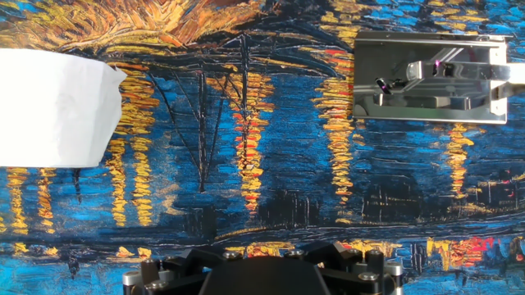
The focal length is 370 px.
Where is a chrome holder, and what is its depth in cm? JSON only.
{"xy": [432, 77], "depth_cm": 37.3}
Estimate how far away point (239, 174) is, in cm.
44.7
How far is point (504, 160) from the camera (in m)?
0.45
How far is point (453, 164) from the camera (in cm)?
45.1
